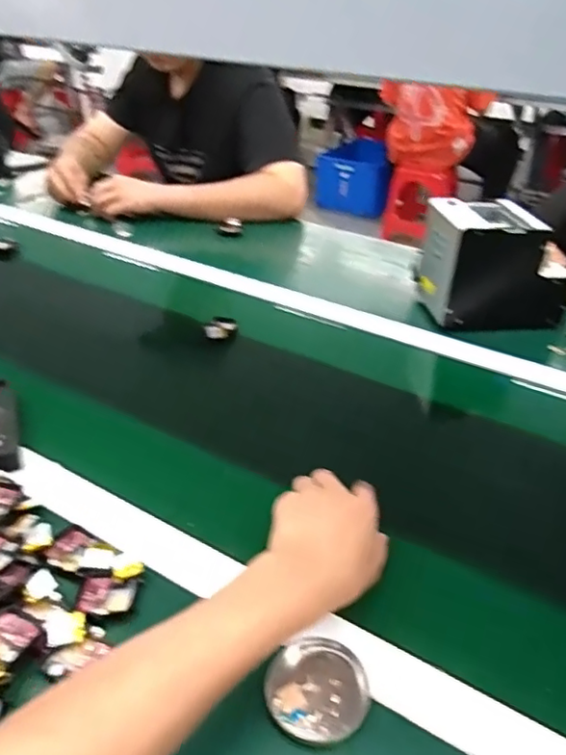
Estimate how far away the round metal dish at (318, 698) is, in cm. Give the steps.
Opposite edges: (315, 636), (315, 745)
Physical size ≈ 7.2 cm
Size in the image = 745 - 636 = 109 px
Focal length ≈ 590 px
Distance = focal length * physical size / size in the image = 590 * 7.2 / 109 = 39.0 cm
